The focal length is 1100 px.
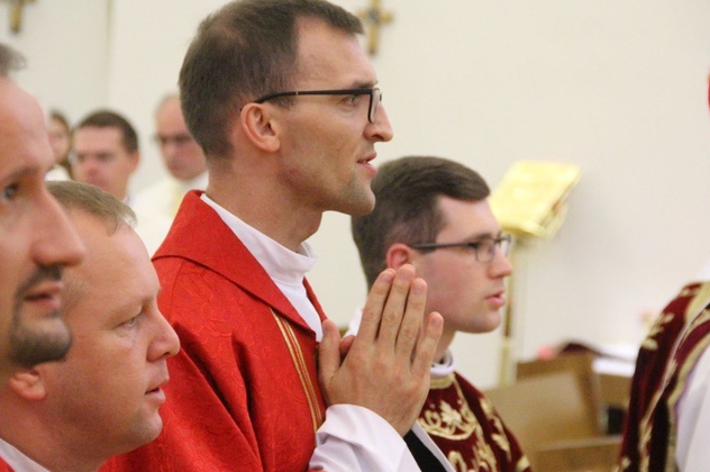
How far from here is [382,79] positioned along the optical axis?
8752 mm

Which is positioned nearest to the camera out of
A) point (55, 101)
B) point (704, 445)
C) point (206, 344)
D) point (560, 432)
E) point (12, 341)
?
point (12, 341)

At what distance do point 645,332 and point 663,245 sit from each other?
65 centimetres

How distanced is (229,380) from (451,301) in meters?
1.15

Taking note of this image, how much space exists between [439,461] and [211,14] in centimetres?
118

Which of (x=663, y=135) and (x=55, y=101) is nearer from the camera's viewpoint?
(x=663, y=135)

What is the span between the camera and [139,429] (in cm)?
183

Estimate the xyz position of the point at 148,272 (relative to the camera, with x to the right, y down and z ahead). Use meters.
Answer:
(-0.36, 0.06, 1.94)

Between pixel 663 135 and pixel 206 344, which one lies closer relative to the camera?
pixel 206 344

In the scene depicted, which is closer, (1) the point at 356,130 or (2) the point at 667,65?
(1) the point at 356,130

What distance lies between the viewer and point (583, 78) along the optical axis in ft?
27.0

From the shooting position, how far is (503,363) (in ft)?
26.6

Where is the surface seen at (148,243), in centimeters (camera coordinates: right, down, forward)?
(-104, 4, 556)

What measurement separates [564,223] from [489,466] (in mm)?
5500

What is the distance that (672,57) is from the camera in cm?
790

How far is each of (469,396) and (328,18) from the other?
1.26 m

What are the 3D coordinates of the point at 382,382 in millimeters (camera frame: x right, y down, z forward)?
(57, 305, 2282)

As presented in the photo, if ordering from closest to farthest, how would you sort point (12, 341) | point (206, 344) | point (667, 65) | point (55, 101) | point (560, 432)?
point (12, 341) → point (206, 344) → point (560, 432) → point (667, 65) → point (55, 101)

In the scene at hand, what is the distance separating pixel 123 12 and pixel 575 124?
12.2ft

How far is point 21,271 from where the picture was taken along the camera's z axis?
1333 mm

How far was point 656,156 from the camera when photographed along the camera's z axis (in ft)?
26.2

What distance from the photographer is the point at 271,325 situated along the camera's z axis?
2324 millimetres

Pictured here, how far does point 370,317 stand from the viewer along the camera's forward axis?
2.32 meters
